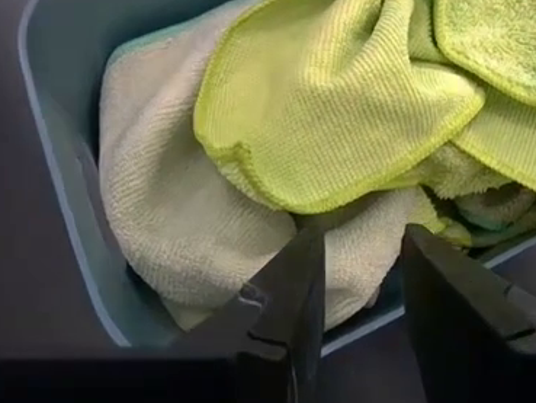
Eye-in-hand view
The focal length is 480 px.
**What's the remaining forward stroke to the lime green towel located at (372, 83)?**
Approximately 0.066 metres.

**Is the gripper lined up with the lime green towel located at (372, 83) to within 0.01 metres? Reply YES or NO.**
NO

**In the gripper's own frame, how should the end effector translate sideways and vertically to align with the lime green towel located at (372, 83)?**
Right 0.004 metres, up 0.027 metres.

